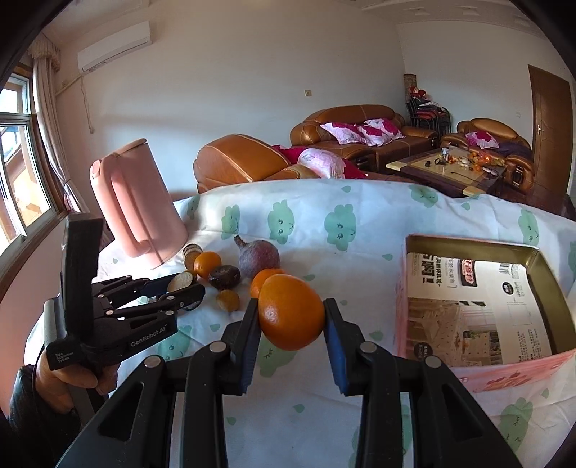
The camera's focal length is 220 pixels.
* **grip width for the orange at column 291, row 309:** 31 millimeters.
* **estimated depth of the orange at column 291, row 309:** 97 millimeters.
